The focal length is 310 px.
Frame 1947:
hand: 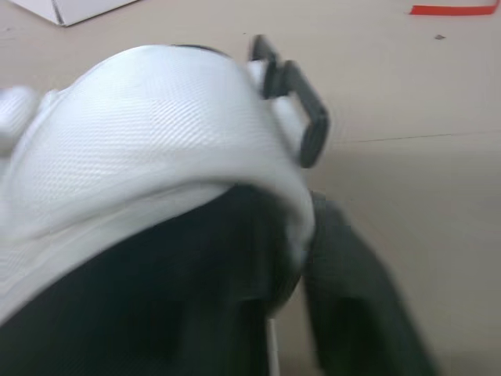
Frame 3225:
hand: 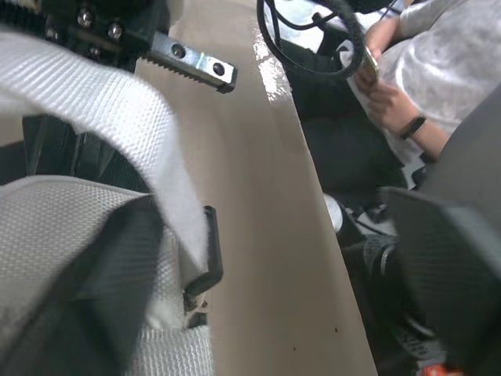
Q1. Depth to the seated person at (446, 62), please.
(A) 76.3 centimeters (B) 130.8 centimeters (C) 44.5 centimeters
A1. (A) 76.3 centimeters

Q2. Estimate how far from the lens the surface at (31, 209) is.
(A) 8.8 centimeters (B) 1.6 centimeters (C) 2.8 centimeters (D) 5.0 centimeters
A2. (A) 8.8 centimeters

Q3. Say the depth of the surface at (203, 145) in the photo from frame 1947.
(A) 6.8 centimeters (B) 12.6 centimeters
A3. (A) 6.8 centimeters

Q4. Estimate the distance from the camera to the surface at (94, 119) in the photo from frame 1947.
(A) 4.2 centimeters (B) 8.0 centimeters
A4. (B) 8.0 centimeters

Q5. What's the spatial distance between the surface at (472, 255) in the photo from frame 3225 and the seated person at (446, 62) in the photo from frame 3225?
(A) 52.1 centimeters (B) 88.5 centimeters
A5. (B) 88.5 centimeters

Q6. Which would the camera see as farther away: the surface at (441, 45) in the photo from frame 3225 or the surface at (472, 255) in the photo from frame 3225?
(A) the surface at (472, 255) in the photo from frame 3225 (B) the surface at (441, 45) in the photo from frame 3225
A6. (B) the surface at (441, 45) in the photo from frame 3225

